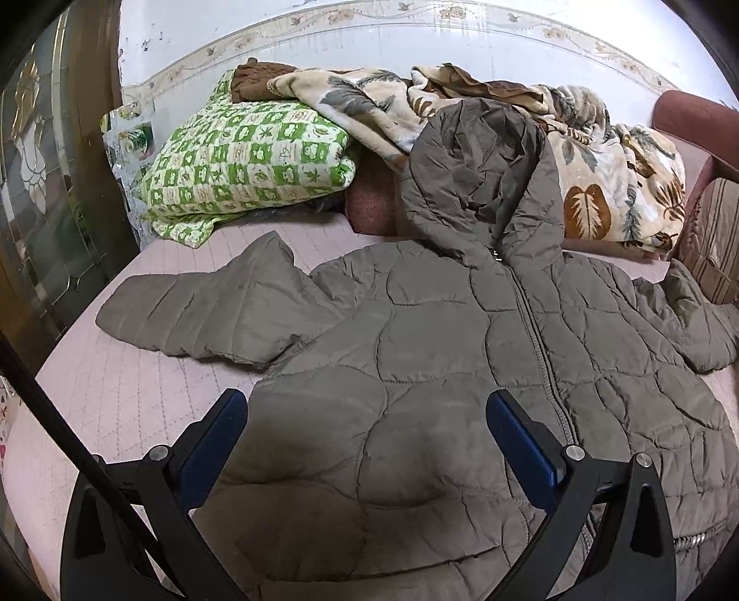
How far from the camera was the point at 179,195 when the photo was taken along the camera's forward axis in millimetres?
447

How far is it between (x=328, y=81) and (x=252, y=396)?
1.624 ft

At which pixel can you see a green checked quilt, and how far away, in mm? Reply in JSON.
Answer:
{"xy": [245, 157], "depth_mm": 395}

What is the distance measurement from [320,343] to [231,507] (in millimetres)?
149

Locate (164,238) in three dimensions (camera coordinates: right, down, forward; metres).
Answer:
(-0.482, -0.165, 0.533)

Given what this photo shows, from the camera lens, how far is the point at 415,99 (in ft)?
1.39

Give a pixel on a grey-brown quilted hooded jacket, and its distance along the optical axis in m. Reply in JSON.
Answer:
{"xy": [439, 352], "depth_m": 0.233}

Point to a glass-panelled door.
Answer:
[42,185]

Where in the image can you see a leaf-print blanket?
(591, 153)

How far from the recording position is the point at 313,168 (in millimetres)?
390

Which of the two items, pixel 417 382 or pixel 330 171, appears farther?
pixel 330 171

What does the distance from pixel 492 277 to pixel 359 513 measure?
29.0 centimetres

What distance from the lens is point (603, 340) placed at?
22.4cm

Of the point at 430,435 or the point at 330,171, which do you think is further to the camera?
the point at 330,171

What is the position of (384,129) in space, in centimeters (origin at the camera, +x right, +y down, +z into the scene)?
(2.6, -28.6, 38.9)

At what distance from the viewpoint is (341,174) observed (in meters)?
0.40

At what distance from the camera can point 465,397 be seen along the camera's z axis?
0.19 m

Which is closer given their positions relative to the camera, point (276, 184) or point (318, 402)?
point (318, 402)

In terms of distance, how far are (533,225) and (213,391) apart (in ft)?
1.47

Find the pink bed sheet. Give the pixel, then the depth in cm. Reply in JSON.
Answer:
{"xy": [139, 398], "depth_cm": 22.2}

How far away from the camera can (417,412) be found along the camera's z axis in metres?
0.18

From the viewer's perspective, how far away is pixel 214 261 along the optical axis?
43.5 cm
